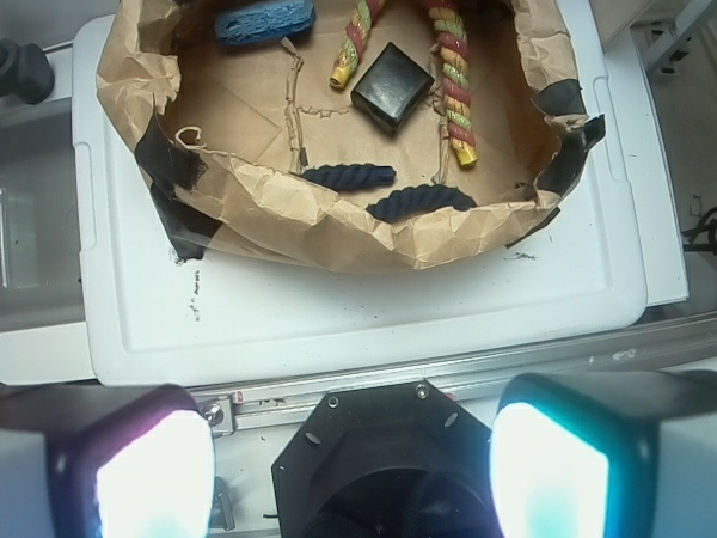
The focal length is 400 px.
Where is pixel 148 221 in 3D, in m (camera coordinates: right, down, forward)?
(-0.166, -0.038, 0.300)

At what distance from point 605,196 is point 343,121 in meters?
0.21

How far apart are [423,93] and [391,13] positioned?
0.08m

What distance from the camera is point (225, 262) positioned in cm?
29.9

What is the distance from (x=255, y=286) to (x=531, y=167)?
0.22 metres

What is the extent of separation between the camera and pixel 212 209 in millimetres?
205

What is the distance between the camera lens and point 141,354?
0.29 m

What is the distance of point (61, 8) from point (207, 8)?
0.13m

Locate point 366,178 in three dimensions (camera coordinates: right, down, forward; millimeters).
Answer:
(6, -66, 289)

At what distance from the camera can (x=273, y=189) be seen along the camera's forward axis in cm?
19.1

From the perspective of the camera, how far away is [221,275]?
29.9cm

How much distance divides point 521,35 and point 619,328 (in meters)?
0.23

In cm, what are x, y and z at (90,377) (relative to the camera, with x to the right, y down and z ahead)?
(-21.7, 8.8, 29.8)

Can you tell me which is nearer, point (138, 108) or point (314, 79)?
point (138, 108)

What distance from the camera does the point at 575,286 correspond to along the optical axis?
0.30 meters

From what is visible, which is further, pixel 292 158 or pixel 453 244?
pixel 292 158

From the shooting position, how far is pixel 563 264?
0.30m

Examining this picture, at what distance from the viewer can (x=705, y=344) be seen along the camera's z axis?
297 millimetres

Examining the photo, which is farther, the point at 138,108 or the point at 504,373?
the point at 504,373

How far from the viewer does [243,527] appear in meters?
0.29

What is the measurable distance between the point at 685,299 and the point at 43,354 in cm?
52.2
